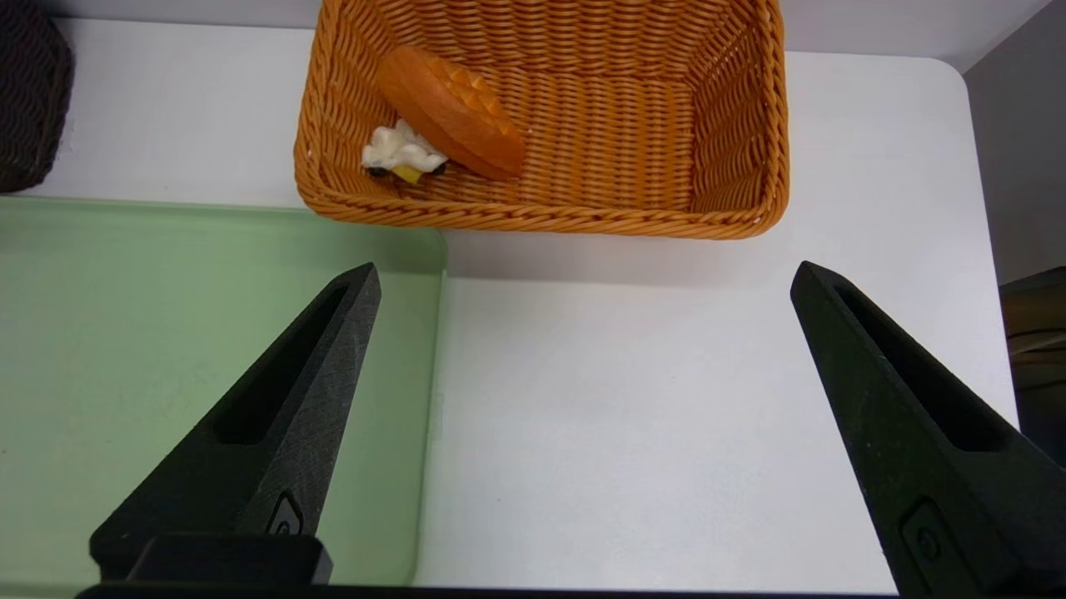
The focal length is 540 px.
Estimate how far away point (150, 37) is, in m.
0.446
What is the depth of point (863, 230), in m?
0.407
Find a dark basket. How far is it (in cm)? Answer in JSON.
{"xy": [35, 51], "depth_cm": 39.3}
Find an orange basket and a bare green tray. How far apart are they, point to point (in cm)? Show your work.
Orange basket: at (638, 81), depth ≈ 42.5 cm
Bare green tray: at (153, 289), depth ≈ 39.0 cm
Gap in the image plane ≈ 39.5 cm
Depth gap = 42.5 - 39.0 = 3.5 cm
Straight-line distance = sqrt(gap in the image plane^2 + depth gap^2) = sqrt(39.5^2 + 3.5^2) = 39.7 cm
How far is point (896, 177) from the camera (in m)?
0.419
